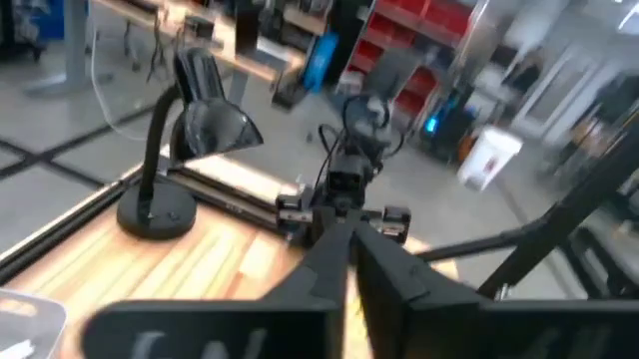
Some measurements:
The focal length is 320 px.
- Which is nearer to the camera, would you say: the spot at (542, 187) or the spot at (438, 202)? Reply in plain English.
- Pretty sure it's the spot at (438, 202).
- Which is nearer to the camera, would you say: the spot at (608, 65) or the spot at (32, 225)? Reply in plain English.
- Pretty sure it's the spot at (32, 225).
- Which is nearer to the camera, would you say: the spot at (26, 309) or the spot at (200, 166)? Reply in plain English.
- Pretty sure it's the spot at (26, 309).
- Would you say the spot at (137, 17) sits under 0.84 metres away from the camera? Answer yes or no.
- no
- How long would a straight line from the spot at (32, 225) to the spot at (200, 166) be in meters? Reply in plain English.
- That's roughly 1.19 metres.
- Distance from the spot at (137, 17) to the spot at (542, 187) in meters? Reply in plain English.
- I get 5.28 metres.
